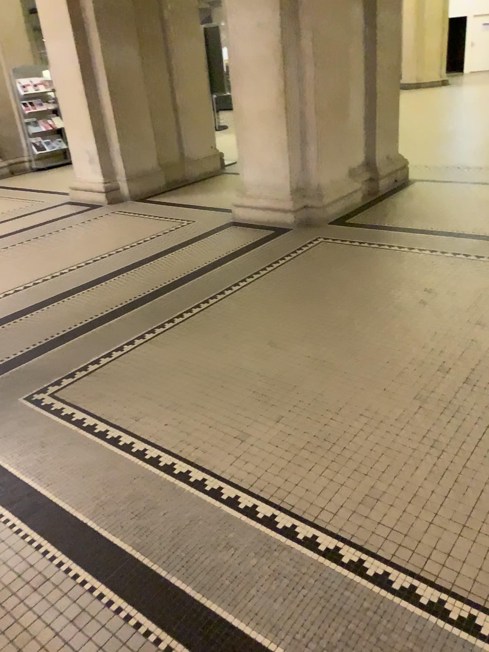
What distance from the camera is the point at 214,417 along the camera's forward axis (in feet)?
7.59

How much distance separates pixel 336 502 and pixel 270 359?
1.01m

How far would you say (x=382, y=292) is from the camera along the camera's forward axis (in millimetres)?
3314

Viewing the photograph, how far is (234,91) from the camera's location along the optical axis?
4730 millimetres

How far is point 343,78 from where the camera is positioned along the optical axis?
4.75 metres

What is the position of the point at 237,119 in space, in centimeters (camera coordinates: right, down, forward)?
(-6, -178, 484)

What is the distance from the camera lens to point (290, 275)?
3736mm

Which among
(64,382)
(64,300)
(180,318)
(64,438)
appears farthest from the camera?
(64,300)

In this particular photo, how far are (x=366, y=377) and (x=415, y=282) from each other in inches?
46.1

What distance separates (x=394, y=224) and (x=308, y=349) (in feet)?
7.33

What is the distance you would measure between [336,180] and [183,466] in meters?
3.60

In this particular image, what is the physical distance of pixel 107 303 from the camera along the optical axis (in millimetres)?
3588

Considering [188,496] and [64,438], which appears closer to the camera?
[188,496]

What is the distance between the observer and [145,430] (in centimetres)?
227

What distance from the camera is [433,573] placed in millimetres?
1530

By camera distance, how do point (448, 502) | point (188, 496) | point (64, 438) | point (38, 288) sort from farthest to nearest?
point (38, 288) → point (64, 438) → point (188, 496) → point (448, 502)

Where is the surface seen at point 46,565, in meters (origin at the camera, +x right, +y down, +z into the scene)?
(-0.62, 0.77, 1.69)

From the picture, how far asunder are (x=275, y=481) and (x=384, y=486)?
0.38m

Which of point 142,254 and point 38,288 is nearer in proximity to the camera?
point 38,288

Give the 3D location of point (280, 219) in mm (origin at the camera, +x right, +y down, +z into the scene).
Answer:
(326, -884, 4781)

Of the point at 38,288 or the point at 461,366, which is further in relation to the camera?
the point at 38,288

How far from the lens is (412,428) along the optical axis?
2.12 metres

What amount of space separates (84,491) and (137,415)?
473mm
